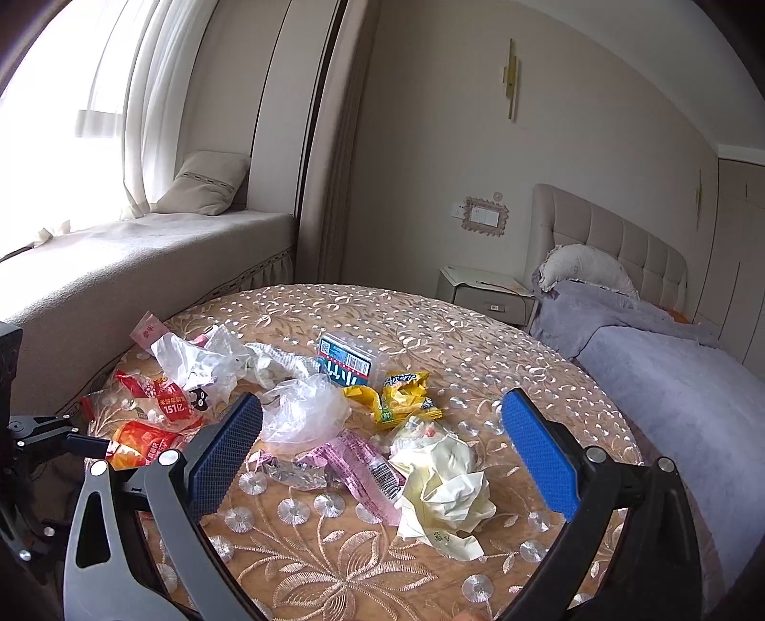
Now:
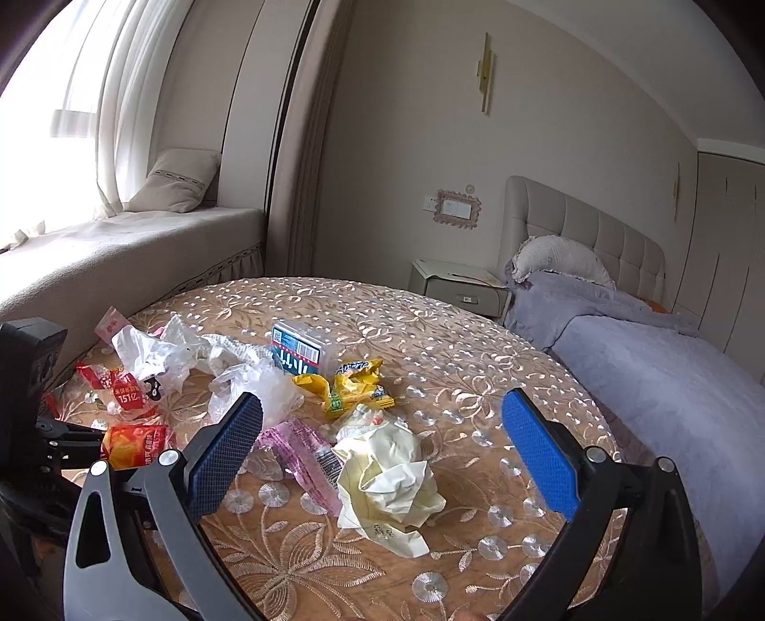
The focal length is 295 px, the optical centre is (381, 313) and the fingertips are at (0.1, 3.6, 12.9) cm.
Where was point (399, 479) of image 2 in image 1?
[459, 489]
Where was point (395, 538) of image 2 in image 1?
[452, 543]
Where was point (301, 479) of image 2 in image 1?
[356, 492]
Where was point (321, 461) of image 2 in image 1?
[374, 473]
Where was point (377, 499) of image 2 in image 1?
[436, 508]
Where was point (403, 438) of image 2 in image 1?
[460, 450]
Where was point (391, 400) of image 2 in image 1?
[439, 412]
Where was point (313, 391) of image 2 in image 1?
[361, 402]
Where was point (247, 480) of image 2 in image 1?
[300, 491]
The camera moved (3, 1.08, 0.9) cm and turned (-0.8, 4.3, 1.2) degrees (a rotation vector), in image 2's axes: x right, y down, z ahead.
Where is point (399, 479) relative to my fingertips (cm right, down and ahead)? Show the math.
In image 1: (459, 489)
Lens distortion: too large to triangulate
Depth by eye ≈ 15.8 cm
Right of the camera ≈ 1.1 cm
Down from the camera ≈ 10.1 cm
Offset = (right, down, depth) - fingertips = (1.1, 10.1, 15.8) - (0.1, 3.6, 12.9) = (1.0, 6.5, 2.9) cm
Between the fingers? no
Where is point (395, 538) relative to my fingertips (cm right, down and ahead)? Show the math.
In image 1: (452, 543)
Lens distortion: too large to triangulate
Depth by eye ≈ 13.9 cm
Right of the camera ≈ 0.8 cm
Down from the camera ≈ 13.5 cm
Offset = (right, down, depth) - fingertips = (0.8, 13.5, 13.9) - (0.1, 3.6, 12.9) = (0.7, 9.9, 1.0) cm
Between the fingers? no
